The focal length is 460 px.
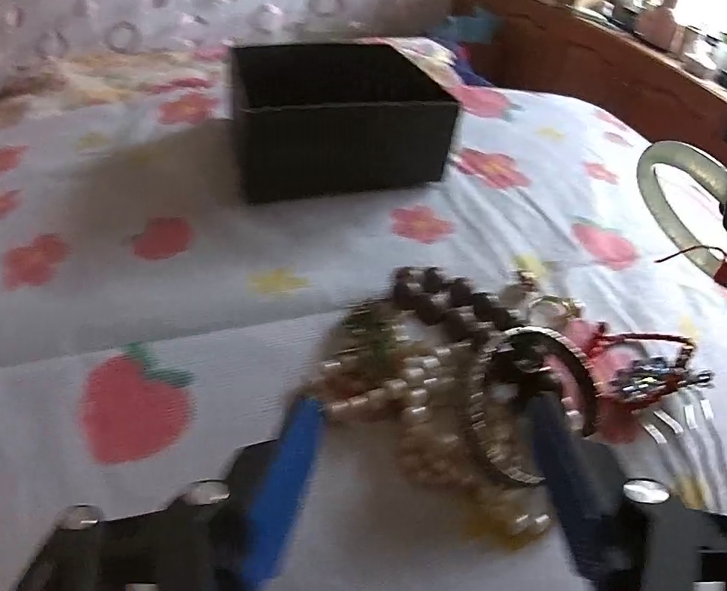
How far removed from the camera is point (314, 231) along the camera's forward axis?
0.797 ft

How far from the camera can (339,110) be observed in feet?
0.74

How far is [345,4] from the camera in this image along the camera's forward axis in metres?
1.82

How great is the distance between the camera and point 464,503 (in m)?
0.15

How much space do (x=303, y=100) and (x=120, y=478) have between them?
28.7 centimetres

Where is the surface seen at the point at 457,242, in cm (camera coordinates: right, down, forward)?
(5.2, -2.9, 24.9)

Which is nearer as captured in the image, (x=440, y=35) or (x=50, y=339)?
(x=50, y=339)

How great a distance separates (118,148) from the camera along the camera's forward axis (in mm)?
289

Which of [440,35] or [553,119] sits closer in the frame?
[553,119]

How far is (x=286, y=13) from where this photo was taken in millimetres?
1783

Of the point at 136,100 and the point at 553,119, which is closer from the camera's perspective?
the point at 136,100

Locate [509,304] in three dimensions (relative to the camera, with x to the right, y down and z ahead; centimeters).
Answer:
(7.1, 0.4, 21.8)

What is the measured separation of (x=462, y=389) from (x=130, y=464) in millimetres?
127

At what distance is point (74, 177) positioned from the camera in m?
0.26

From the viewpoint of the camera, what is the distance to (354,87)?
334 millimetres

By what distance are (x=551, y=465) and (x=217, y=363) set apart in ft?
0.44

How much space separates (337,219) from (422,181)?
0.213 feet

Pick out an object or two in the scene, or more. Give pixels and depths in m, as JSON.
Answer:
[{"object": "open black box", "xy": [343, 123], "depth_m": 0.232}, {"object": "cluttered wooden sideboard", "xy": [650, 55], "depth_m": 1.123}, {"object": "flowered bedsheet", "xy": [49, 256], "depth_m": 0.209}]
